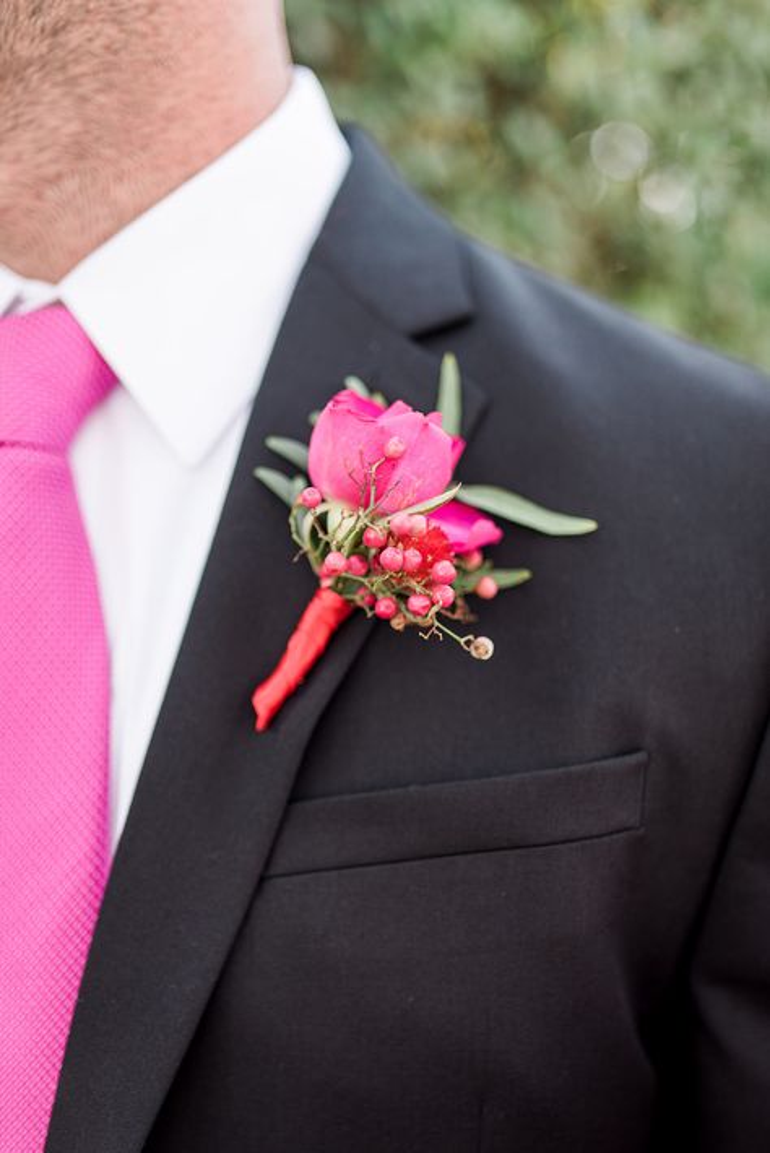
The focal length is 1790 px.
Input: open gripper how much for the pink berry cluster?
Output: 2.2 inches
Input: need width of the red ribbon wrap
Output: 0.4 inches
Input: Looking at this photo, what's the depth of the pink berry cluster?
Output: 18.2 inches
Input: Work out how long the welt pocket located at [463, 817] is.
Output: 4.2 inches
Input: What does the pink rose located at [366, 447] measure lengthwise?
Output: 1.5 inches
